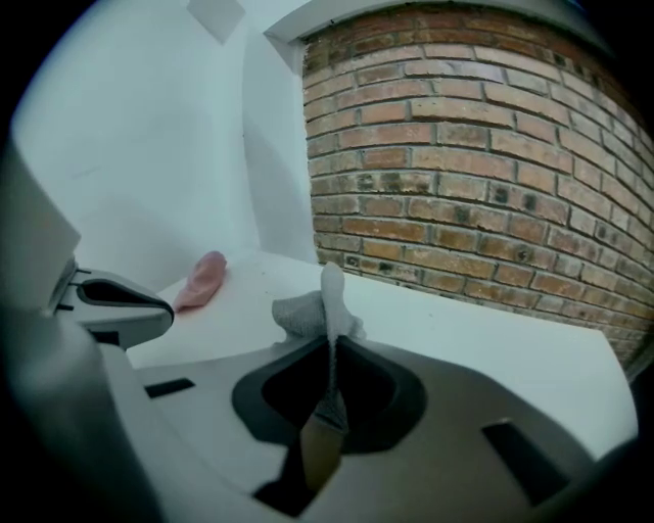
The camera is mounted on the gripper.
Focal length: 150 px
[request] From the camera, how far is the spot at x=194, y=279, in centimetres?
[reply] The spot at x=194, y=279 sits about 20.4 centimetres away.
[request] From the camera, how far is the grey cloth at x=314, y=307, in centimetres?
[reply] The grey cloth at x=314, y=307 sits about 12.3 centimetres away.
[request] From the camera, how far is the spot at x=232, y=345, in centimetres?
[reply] The spot at x=232, y=345 sits about 13.7 centimetres away.
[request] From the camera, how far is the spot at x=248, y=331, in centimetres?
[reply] The spot at x=248, y=331 sits about 15.6 centimetres away.
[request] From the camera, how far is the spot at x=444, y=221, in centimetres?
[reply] The spot at x=444, y=221 sits about 31.0 centimetres away.
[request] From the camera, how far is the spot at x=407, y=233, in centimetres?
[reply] The spot at x=407, y=233 sits about 36.9 centimetres away.
